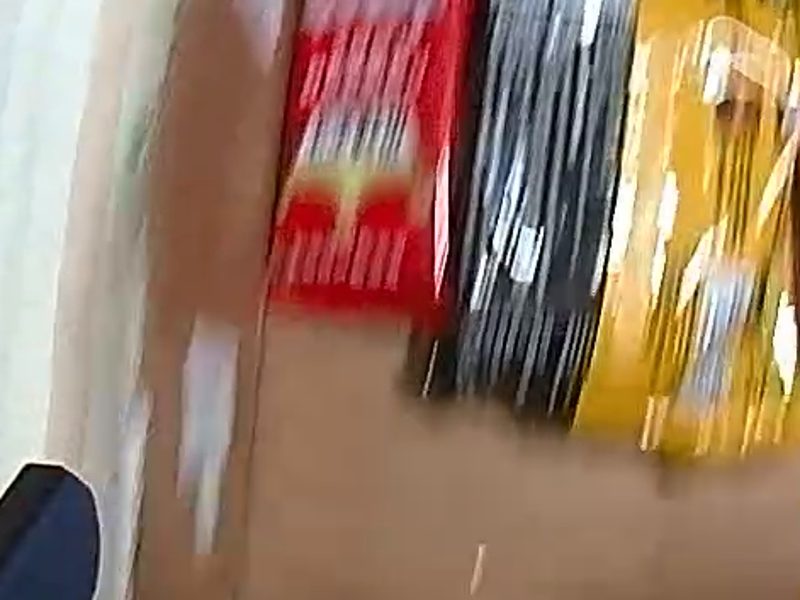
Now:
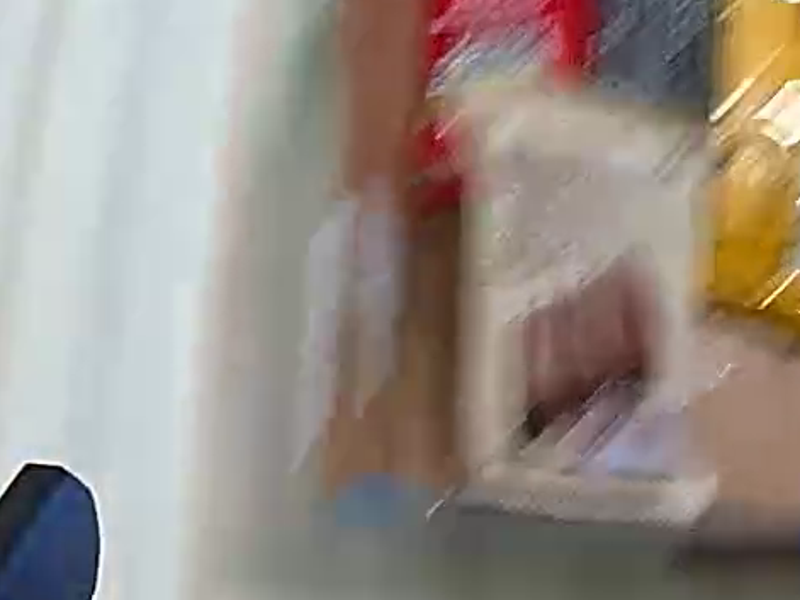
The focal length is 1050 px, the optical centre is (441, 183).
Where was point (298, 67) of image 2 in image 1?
[149, 115]
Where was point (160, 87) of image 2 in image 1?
[4, 131]
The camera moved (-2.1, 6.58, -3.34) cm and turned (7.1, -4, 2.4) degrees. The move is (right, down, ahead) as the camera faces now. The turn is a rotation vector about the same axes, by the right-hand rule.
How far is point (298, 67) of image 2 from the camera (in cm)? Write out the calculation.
Same point in image 1: (149, 115)
Lens distortion: small
With the camera's turn undone = (149, 115) rotated by (-7.1, 4, -2.4) degrees = (227, 256)
Parallax in y = 256 − 67 = 189 px
Pixels from centre = 256 − 183 = 73 px
Depth = (focal length × move down − pixels from centre × move ahead) ÷ parallax = (1050 × 6.58 − 73 × (-3.34)) ÷ 189 = (6909 − (-243.82)) ÷ 189 = 7152.82 ÷ 189 = 37.8 cm
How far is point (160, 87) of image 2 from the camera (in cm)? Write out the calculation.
Same point in image 1: (4, 131)
Lens distortion: too large to triangulate
Depth ≈ 37.9 cm
